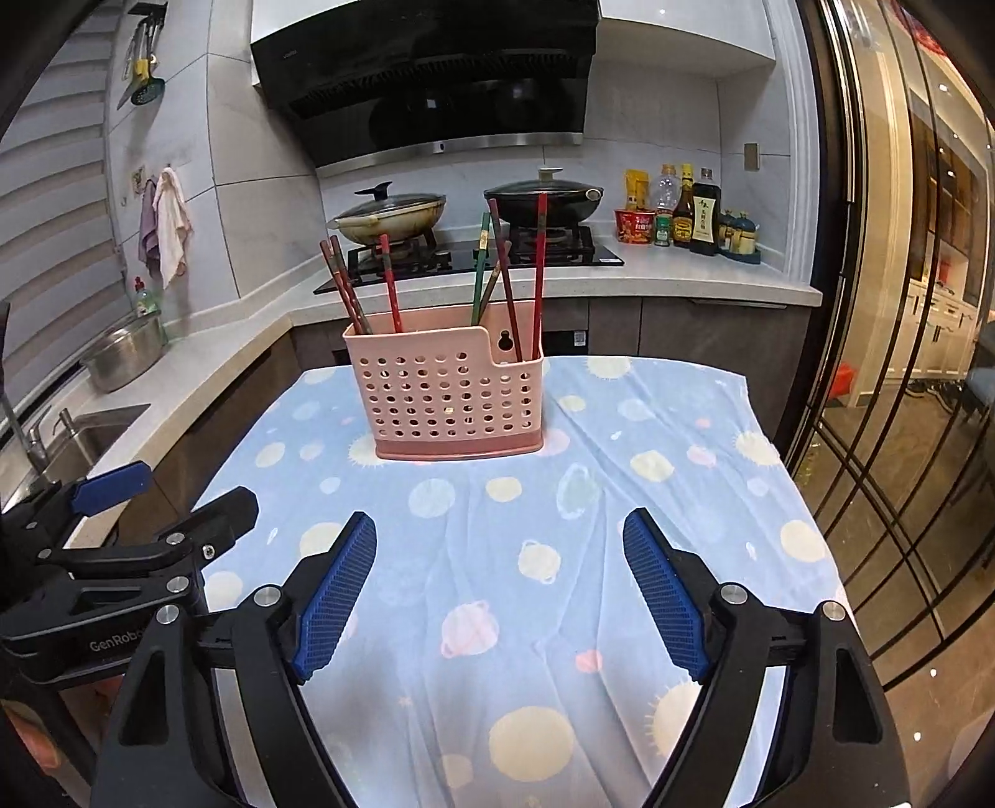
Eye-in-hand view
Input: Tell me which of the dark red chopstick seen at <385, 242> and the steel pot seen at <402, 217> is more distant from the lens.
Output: the steel pot
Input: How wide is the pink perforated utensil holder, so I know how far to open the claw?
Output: ~0.181 meters
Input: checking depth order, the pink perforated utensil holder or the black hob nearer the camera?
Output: the pink perforated utensil holder
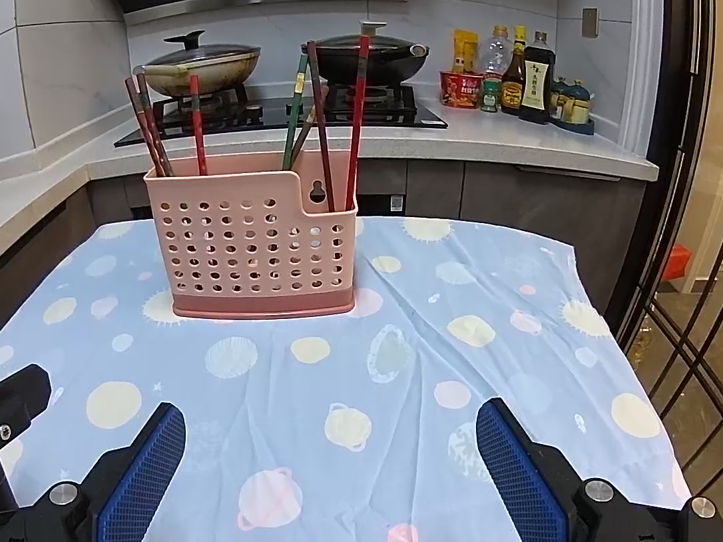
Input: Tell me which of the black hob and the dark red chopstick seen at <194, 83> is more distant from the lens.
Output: the black hob
